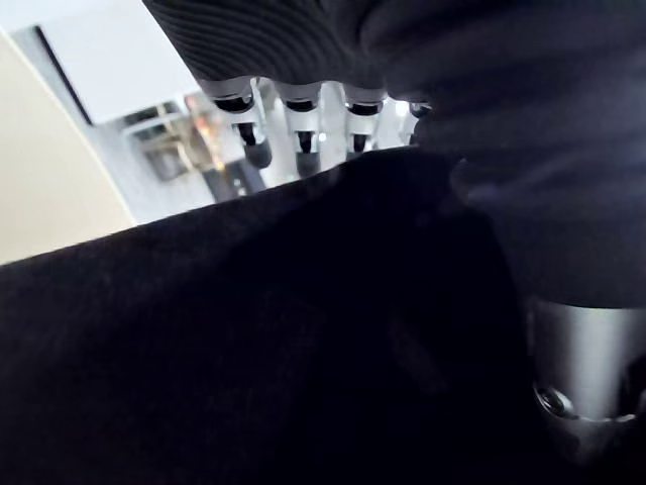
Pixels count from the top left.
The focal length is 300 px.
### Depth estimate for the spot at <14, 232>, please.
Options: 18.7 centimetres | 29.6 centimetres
29.6 centimetres

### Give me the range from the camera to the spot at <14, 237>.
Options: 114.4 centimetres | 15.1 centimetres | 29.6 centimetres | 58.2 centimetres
29.6 centimetres

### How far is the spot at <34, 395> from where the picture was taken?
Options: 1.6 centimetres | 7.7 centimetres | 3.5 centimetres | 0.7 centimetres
7.7 centimetres

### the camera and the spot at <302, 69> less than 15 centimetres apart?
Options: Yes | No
Yes

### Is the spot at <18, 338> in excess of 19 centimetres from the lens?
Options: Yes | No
No

